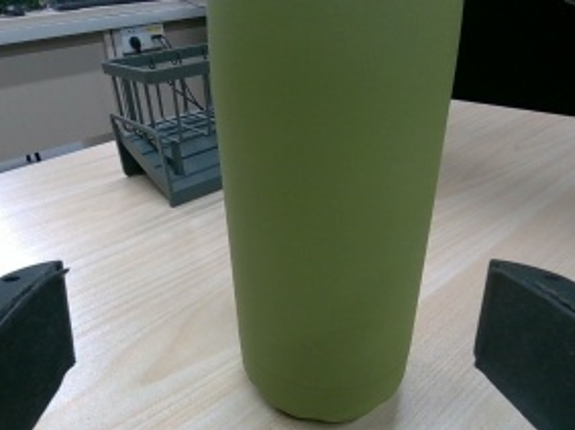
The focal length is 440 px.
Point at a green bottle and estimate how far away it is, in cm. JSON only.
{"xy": [333, 68], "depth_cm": 10.4}
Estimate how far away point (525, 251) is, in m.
0.265
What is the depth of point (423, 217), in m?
0.135
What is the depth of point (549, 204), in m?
0.312
